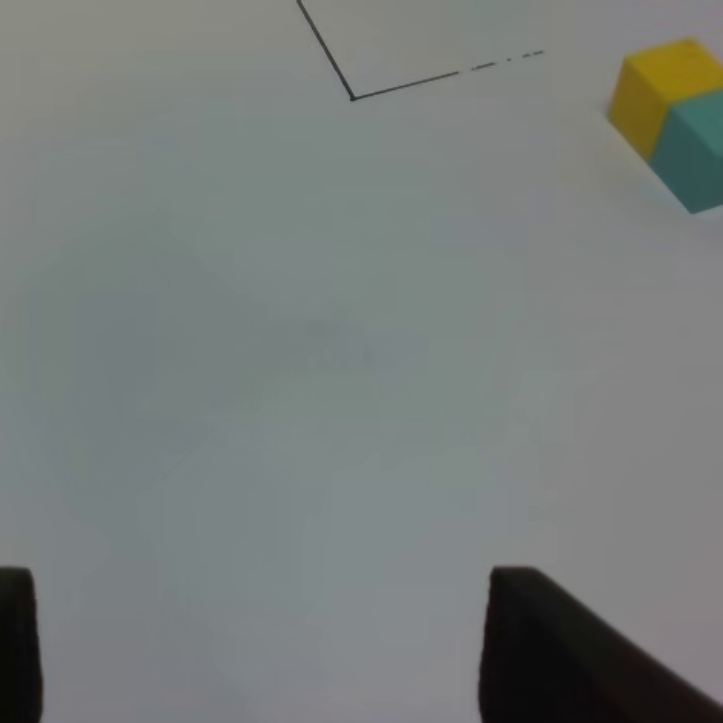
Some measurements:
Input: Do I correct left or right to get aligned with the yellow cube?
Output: right
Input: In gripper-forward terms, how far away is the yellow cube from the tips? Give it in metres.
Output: 0.394 meters
